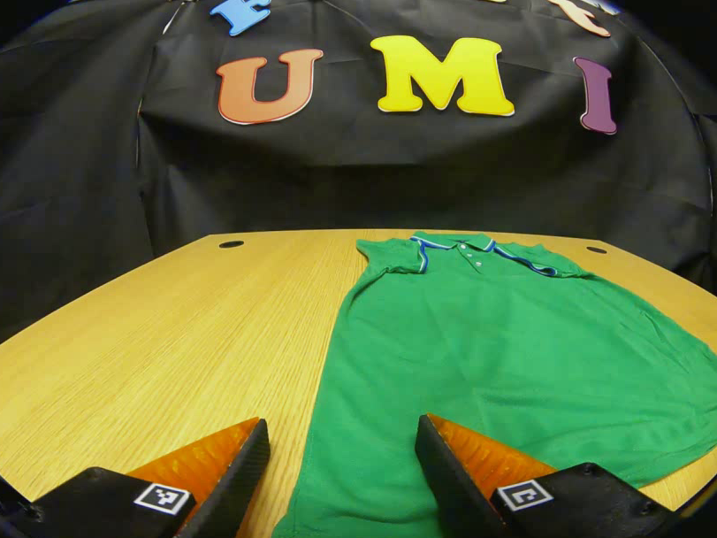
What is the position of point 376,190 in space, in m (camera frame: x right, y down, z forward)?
(0.048, -0.232, 0.713)

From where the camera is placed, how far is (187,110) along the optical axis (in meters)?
0.611

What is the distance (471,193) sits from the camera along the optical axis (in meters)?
0.689

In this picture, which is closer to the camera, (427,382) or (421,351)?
(427,382)

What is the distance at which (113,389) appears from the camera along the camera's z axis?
0.467ft

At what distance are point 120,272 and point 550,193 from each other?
129.7cm

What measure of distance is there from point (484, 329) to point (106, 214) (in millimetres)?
951

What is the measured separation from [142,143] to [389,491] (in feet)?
3.417

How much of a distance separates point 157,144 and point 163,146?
23 mm

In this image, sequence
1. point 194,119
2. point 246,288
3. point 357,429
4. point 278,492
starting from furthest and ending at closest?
point 194,119
point 246,288
point 357,429
point 278,492

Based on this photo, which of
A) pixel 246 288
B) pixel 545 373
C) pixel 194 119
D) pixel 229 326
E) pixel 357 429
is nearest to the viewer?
pixel 357 429

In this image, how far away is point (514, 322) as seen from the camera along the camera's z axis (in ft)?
0.803

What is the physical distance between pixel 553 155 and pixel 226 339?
883 millimetres

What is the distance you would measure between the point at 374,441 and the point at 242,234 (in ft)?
2.181

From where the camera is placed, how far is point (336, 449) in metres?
0.126

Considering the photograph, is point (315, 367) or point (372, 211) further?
point (372, 211)

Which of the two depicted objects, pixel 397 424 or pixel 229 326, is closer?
pixel 397 424

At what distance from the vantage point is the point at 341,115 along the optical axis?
25.70 inches

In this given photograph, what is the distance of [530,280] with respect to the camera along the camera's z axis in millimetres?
339

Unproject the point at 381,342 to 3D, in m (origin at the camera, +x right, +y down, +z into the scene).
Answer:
(0.020, 0.069, 0.227)

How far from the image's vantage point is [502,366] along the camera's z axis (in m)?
0.188

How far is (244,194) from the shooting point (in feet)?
2.407

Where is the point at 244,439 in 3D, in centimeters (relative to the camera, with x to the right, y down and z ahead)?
(-5.2, 8.9, 10.1)
